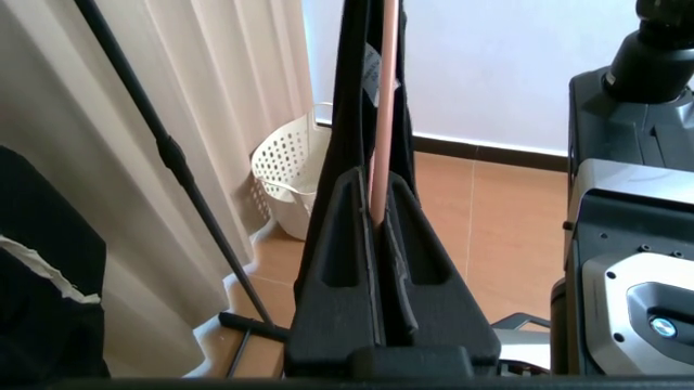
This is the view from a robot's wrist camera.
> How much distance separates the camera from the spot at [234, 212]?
1187 mm
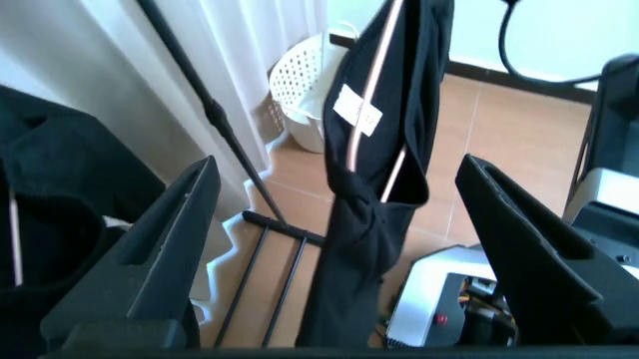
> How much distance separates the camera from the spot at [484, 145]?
1423 mm
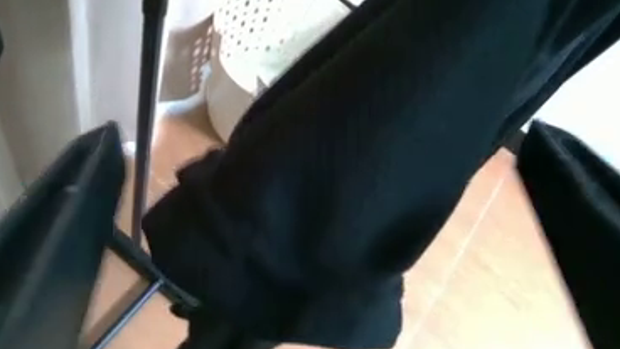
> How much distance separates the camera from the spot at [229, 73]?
1221 mm
